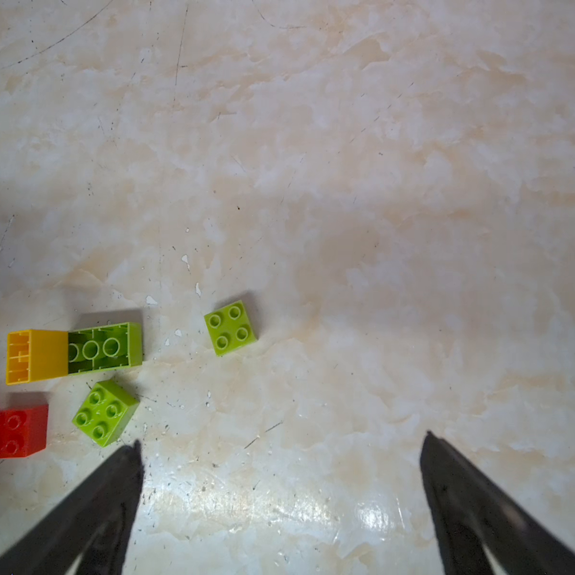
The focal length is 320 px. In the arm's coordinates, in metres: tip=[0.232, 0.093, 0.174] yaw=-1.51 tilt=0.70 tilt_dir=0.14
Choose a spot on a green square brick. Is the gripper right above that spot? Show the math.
Green square brick: at (101, 418)
Where the gripper would land: (295, 396)
Error right in the picture ≈ -0.144 m
Error up in the picture ≈ -0.015 m
Picture right, in the arm's axes = (cos(yaw), sin(yaw)) = (cos(-1.51), sin(-1.51)) = (0.061, -0.998)
Picture up, in the arm's axes = (-sin(yaw), cos(yaw)) = (0.998, 0.061)
Move = error right × picture right + error up × picture up = -0.144 × (0.061, -0.998) + (-0.015) × (0.998, 0.061) = (-0.024, 0.143) m
New position = tip + move = (0.232, 0.093) + (-0.024, 0.143) = (0.208, 0.236) m
Distance to move = √((-0.024)² + 0.143²) = 0.145 m
Lined up (within 0.02 m)? 0.145 ≥ 0.02, so no
